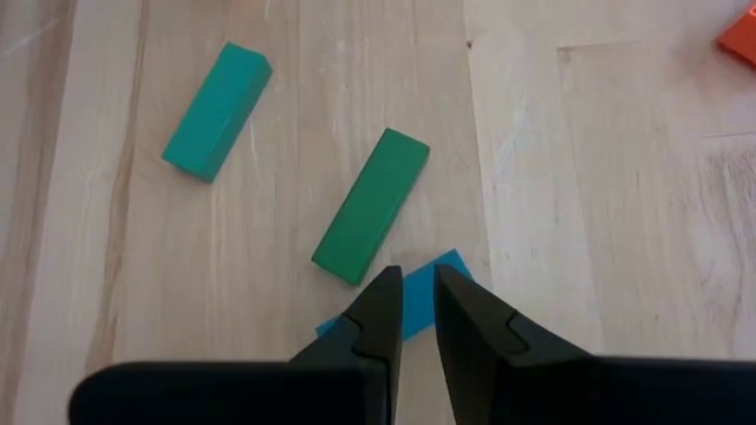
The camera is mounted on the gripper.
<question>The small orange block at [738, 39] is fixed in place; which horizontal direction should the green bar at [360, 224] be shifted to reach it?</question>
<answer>right</answer>
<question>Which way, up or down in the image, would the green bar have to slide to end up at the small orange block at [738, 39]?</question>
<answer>up</answer>
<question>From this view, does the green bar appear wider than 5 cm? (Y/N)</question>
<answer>N</answer>
